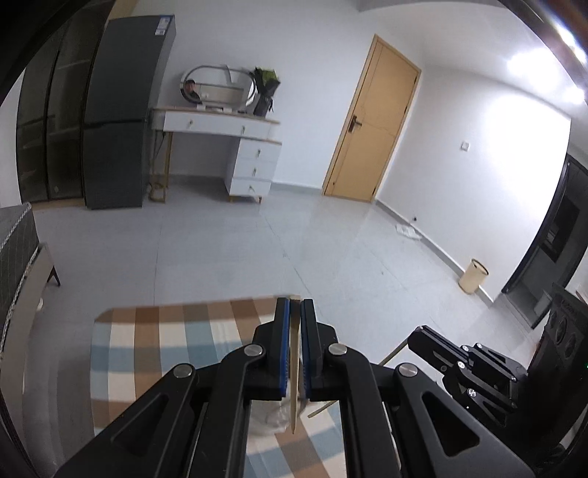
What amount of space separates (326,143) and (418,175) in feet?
3.975

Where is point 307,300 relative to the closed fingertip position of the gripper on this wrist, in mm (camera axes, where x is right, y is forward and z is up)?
(8, -14, 9)

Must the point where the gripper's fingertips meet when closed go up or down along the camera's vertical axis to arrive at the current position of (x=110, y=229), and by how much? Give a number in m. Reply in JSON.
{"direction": "up", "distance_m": 0.167}

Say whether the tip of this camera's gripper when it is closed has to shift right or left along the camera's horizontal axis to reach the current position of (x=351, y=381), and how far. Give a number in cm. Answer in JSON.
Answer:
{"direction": "right", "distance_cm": 1.8}

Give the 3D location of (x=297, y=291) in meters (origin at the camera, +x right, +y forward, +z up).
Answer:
(0.021, 1.169, -0.213)

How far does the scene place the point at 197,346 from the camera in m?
0.421

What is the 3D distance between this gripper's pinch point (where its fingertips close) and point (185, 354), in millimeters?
390

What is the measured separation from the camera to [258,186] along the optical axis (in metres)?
1.733

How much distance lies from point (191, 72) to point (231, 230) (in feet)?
4.377

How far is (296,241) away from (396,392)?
1.523 metres

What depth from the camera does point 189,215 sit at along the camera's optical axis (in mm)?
1450

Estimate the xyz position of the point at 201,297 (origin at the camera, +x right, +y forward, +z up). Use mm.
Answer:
(-409, 947, -210)

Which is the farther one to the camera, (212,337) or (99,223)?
(99,223)

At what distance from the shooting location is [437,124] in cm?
200.2

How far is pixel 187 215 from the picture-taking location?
144.4 centimetres

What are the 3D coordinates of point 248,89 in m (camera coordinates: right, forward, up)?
(-0.369, 1.526, 1.347)

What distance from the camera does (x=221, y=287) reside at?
1037 millimetres

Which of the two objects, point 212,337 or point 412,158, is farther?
point 412,158

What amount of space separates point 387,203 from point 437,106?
153.3 centimetres

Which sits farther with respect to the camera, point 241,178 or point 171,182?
point 171,182

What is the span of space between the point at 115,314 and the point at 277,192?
202.9 centimetres

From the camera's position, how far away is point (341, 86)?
5.978 ft

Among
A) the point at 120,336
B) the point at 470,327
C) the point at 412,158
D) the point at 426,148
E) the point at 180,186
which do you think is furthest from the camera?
the point at 412,158

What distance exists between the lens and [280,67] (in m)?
1.510

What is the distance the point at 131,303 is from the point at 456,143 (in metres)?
3.095

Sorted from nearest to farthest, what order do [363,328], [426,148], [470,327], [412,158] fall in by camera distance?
1. [363,328]
2. [470,327]
3. [426,148]
4. [412,158]

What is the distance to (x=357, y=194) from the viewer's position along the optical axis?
2.856 metres
